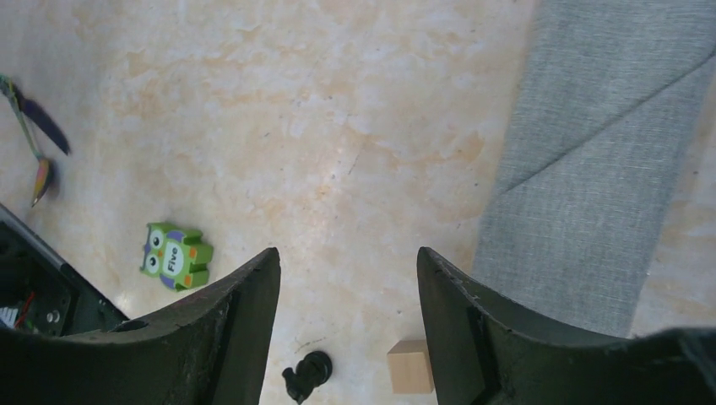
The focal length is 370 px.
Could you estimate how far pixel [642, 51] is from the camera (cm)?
18.2 centimetres
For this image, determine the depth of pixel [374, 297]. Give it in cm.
26.0 centimetres
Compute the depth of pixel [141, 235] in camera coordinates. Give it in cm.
36.6 centimetres
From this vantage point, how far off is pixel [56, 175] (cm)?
43.2 centimetres
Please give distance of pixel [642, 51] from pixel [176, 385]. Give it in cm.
23.8 centimetres
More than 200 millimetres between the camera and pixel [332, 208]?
yes
